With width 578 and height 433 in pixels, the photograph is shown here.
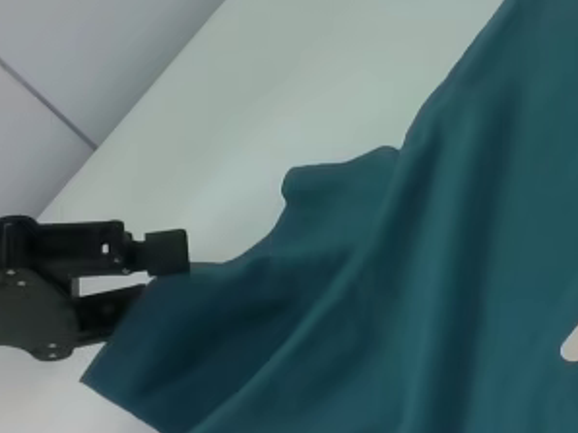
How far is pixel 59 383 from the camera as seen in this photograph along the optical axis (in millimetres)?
658

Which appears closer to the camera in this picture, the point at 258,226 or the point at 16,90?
the point at 258,226

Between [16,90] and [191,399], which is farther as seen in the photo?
[16,90]

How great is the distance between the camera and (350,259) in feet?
1.73

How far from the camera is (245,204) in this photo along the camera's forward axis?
649 mm

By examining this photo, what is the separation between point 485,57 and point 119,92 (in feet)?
1.32

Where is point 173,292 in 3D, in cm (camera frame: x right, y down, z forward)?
(-5.3, 3.4, 54.7)

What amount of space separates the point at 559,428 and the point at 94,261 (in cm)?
23.7

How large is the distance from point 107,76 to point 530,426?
565 mm

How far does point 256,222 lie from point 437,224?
0.490 ft

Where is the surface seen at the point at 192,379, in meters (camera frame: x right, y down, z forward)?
(-0.044, 0.074, 0.549)

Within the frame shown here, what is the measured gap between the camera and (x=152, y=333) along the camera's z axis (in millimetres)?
550

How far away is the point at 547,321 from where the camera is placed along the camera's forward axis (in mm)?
427

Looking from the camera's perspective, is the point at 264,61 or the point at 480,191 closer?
the point at 480,191

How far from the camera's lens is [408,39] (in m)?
0.64

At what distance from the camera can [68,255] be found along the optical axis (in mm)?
539

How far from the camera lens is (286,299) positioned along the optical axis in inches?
21.35
